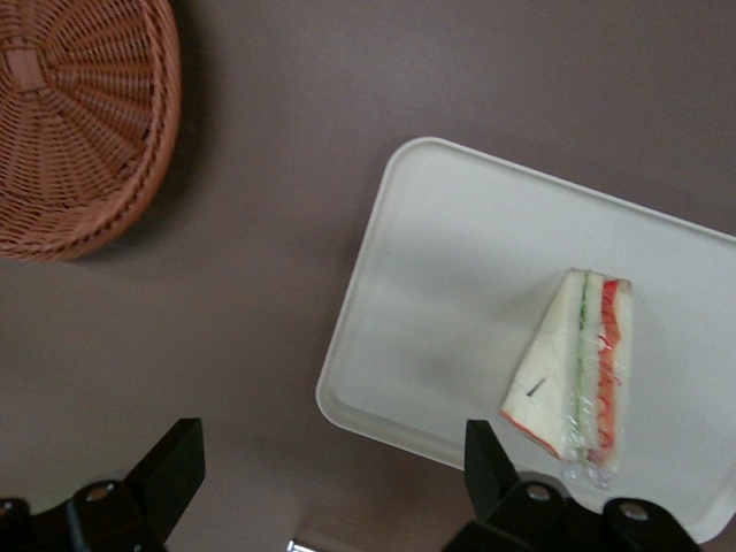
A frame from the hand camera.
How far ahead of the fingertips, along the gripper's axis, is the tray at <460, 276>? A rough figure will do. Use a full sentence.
The approach-axis offset between the TCP and the tray at <460, 276> is 21 centimeters.
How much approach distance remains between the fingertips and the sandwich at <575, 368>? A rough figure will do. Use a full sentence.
To be level with the sandwich at <575, 368>, the gripper must still advance 14 centimeters.
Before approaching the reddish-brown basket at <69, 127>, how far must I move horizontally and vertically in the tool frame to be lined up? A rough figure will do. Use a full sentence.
Aligning the claw with the reddish-brown basket at <69, 127> in the gripper's own frame takes 23 centimeters to the left and 14 centimeters up.
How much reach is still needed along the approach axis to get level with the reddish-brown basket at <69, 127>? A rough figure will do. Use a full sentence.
The approach depth from the fingertips to the reddish-brown basket at <69, 127> is about 23 centimeters.
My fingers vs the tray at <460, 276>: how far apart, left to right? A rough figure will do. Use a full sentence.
In the left-right direction, the tray at <460, 276> is displaced from the claw by 9 centimeters to the right.
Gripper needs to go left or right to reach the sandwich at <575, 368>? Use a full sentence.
To line up with the sandwich at <575, 368>, the gripper must shift right.
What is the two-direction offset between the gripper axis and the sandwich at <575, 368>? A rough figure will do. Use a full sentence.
To line the gripper up with the sandwich at <575, 368> in its own frame, it should move 15 centimeters to the right and 3 centimeters down.
